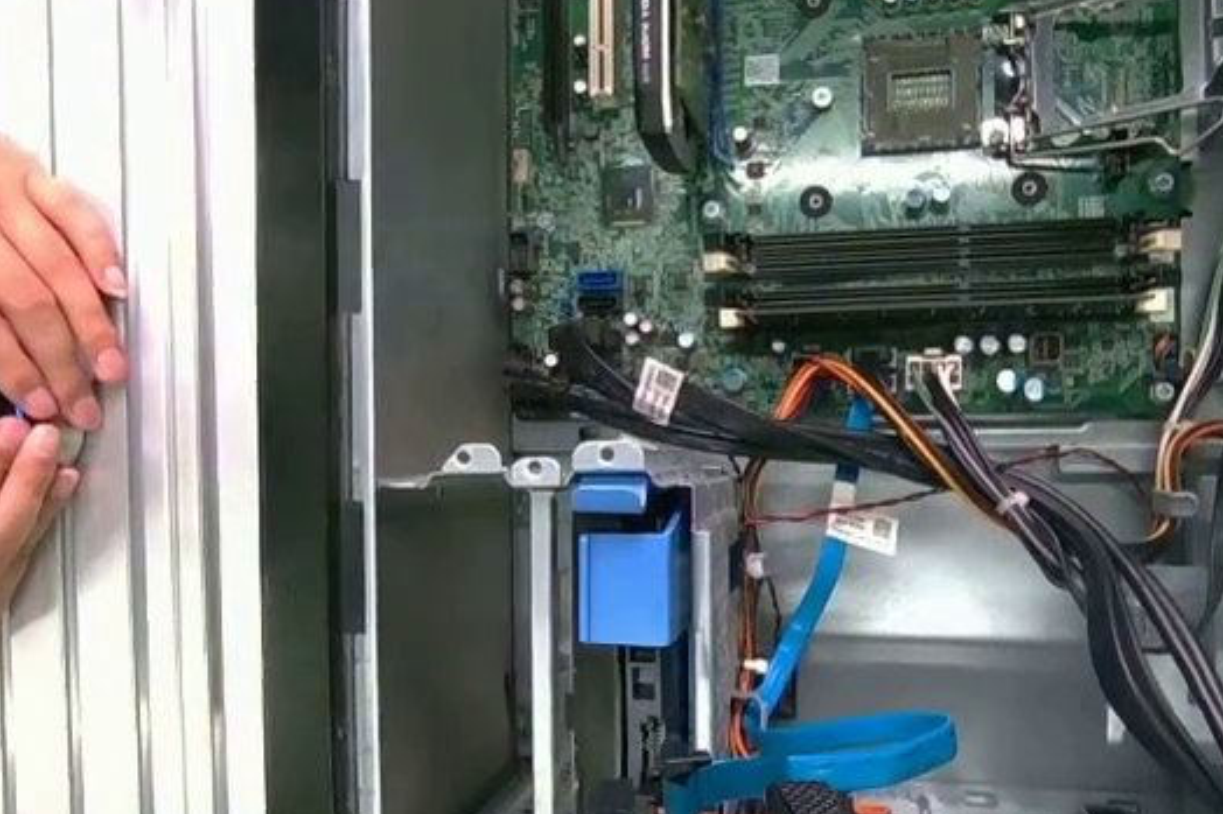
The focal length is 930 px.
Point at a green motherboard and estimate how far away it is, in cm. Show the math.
Location: (850, 141)
Edge pixels: (512, 156), (1179, 156)
Size in pixels = 1179 − 512 = 667 px
True size ≈ 24.5 cm
Distance from the camera = focal length × true size / size in pixels = 930 × 24.5 / 667 = 34.2 cm
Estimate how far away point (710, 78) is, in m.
0.335
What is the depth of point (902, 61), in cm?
33.8
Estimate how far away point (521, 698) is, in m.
0.384
